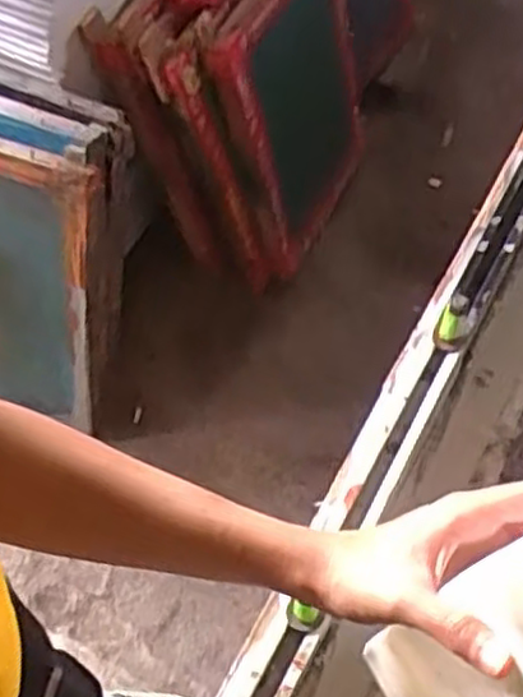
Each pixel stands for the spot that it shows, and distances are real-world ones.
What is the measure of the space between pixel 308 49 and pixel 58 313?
557 mm

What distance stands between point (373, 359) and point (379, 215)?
1.430ft

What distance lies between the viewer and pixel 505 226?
0.633m

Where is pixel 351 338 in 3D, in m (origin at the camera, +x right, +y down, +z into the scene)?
(0.164, -0.012, 1.556)

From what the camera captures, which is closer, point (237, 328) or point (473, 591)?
point (473, 591)

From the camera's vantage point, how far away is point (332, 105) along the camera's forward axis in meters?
1.447

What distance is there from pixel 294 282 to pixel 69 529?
117.4 cm

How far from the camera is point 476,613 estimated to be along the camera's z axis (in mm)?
317

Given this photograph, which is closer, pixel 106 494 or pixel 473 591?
pixel 473 591

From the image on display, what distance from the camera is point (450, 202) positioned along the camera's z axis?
1.781 m

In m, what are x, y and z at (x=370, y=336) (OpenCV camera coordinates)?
(0.197, -0.017, 1.549)

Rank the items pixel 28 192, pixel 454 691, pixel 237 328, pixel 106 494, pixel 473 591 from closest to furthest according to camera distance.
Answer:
pixel 473 591 < pixel 454 691 < pixel 106 494 < pixel 28 192 < pixel 237 328

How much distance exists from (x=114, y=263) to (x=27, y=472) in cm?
99.4

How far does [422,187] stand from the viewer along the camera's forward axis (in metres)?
1.817

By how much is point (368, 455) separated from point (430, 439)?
0.197ft

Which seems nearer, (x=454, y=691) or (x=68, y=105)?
(x=454, y=691)

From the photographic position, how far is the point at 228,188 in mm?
1445

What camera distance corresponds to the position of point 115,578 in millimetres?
1324

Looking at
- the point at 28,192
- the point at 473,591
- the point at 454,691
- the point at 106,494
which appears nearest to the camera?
the point at 473,591

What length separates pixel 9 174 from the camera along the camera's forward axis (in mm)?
1212

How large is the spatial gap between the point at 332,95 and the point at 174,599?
86.1cm

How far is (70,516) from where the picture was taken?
1.332 feet

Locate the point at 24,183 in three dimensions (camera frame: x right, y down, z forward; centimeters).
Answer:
(-31.5, -21.5, 121.0)
